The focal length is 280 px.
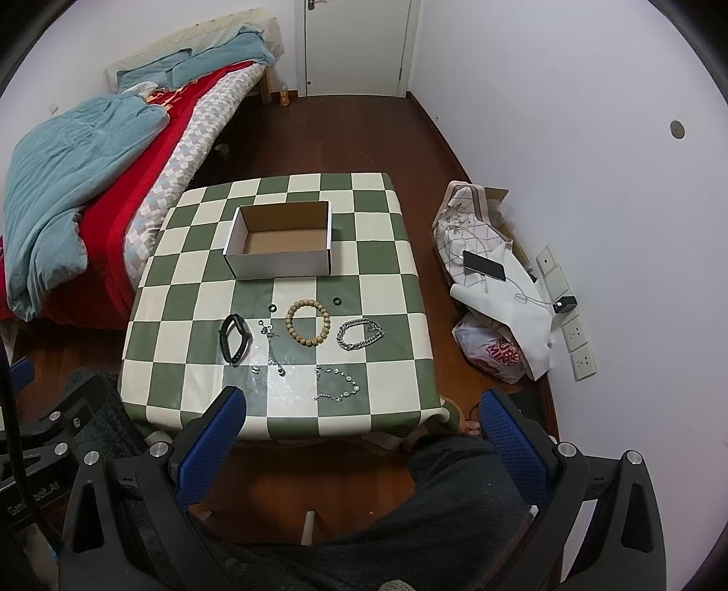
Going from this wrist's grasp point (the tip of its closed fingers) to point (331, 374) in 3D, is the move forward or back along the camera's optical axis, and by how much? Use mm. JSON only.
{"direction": "forward", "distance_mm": 281}

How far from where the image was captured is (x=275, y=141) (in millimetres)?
1469

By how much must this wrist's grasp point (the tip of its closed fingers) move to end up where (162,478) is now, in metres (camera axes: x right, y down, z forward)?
(-0.053, 0.007, -0.081)

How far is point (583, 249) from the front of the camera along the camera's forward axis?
0.609 m

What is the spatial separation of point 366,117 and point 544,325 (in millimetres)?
1798

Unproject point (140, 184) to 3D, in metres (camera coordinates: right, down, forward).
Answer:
(-0.626, -0.351, 0.548)

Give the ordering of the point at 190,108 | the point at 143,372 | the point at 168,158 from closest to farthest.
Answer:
the point at 143,372 < the point at 168,158 < the point at 190,108

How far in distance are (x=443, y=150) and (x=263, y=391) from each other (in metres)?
1.678

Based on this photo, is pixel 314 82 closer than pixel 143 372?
No

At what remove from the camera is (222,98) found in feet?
2.998

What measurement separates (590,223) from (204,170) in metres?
1.824

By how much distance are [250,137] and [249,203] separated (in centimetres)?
137.5

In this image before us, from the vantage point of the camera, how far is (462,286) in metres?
0.792

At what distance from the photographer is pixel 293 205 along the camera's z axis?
1.579 ft

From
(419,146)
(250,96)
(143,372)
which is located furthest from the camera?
(250,96)

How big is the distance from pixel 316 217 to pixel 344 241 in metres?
0.072

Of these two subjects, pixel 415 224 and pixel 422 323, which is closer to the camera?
pixel 422 323

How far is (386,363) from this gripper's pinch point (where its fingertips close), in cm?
30.1

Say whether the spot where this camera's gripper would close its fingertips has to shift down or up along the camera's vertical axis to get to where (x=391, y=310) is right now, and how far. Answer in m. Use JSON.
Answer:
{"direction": "up", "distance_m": 0.035}

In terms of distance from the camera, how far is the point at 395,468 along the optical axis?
2.375 ft

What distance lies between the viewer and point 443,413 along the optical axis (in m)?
0.408

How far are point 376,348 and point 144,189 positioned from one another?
0.748 m

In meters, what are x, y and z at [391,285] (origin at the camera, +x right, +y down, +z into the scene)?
(0.052, -0.041, 0.490)

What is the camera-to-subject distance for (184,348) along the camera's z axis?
40.7 centimetres

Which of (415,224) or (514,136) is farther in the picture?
(415,224)

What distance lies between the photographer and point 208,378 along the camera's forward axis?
0.389 meters

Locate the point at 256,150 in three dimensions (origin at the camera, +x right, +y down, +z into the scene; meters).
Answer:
(-0.637, -0.959, 1.413)
